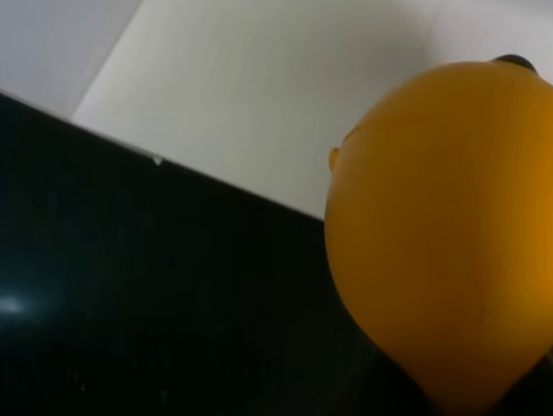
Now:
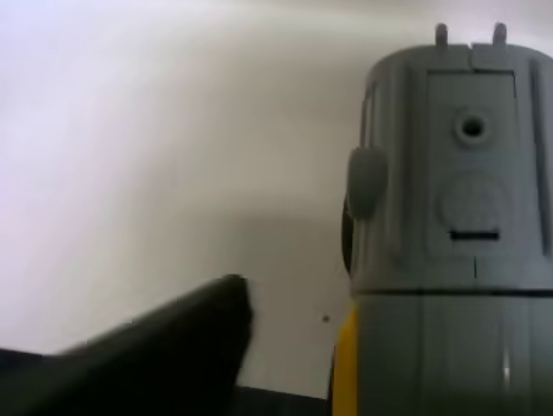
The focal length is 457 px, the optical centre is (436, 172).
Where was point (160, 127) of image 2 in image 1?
out of view
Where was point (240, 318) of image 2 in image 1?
on the gripper
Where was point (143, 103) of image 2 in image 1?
out of view
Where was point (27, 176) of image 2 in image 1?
out of view
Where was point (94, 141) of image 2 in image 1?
out of view
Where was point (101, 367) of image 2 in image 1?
on the gripper
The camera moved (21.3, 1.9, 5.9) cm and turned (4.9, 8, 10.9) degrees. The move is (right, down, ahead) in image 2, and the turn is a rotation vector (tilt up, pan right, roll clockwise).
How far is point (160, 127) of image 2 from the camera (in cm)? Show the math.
Same point in image 1: out of view, so can't triangulate
Depth by eye ≈ 15.6 cm
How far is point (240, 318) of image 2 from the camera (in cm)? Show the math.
Same point in image 1: it moves with the camera, so can't triangulate
Depth by eye ≈ 9.5 cm
